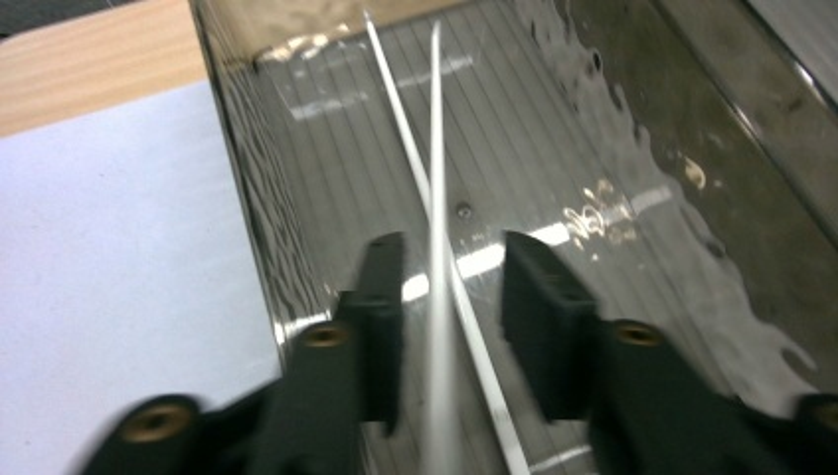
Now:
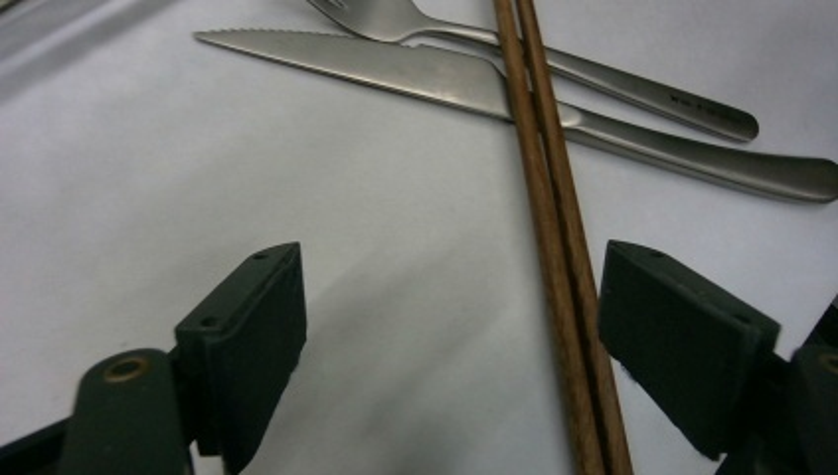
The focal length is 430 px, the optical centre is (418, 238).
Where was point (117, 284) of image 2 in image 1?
out of view
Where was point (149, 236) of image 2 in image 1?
out of view
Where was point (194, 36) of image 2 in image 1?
out of view
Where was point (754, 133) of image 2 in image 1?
out of view
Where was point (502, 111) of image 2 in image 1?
out of view
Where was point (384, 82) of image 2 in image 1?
out of view
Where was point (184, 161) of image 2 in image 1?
out of view
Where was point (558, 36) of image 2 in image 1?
out of view
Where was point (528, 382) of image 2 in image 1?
out of view
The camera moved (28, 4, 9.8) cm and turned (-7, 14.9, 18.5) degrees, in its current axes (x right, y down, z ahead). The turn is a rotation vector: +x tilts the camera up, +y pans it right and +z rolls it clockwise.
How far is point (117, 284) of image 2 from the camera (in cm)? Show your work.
In image 1: out of view, so can't triangulate
Estimated depth ≈ 11.8 cm
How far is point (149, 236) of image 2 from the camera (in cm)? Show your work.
In image 1: out of view, so can't triangulate
Estimated depth ≈ 12.2 cm
